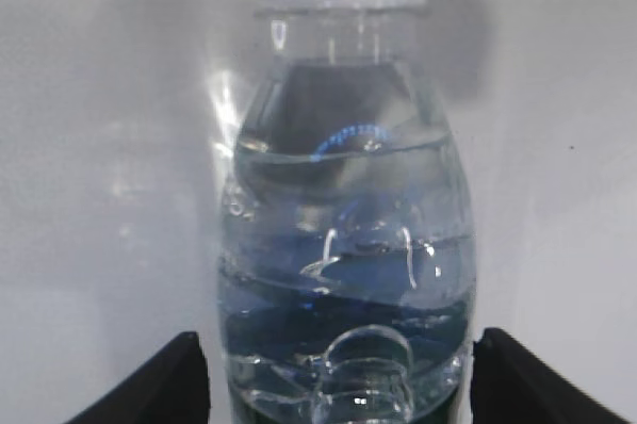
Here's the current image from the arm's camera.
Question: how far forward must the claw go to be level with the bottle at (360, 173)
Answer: About 1.5 in.

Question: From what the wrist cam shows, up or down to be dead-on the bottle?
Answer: Needs to go up.

